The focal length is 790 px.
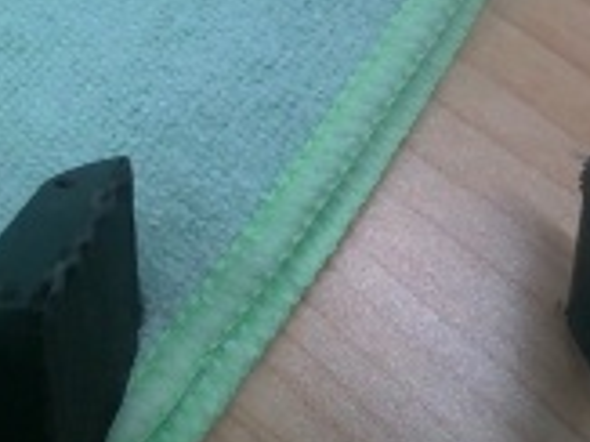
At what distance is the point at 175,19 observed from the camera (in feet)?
0.354

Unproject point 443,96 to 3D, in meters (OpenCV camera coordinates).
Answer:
(0.023, -0.019, 0.120)

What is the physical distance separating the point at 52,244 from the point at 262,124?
36 millimetres

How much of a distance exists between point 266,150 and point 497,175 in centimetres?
3.8

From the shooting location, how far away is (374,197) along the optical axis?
115mm

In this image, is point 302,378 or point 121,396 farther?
point 302,378

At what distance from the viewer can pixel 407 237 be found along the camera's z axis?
0.371 feet

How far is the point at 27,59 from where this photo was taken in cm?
10.6

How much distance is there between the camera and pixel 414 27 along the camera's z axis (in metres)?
0.106

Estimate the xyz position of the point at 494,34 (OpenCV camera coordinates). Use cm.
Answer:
(3.1, -3.0, 12.3)

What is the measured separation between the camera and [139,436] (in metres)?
0.093

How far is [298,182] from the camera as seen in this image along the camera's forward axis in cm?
11.1

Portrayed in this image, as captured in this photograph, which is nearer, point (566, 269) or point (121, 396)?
point (121, 396)

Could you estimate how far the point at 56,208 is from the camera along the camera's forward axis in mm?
80

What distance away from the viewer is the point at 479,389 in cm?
10.6

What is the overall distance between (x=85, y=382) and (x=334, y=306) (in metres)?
0.044

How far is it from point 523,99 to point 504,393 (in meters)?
0.044

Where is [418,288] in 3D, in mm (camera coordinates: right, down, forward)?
(17, 9, 111)

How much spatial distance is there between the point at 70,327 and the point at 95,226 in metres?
0.012
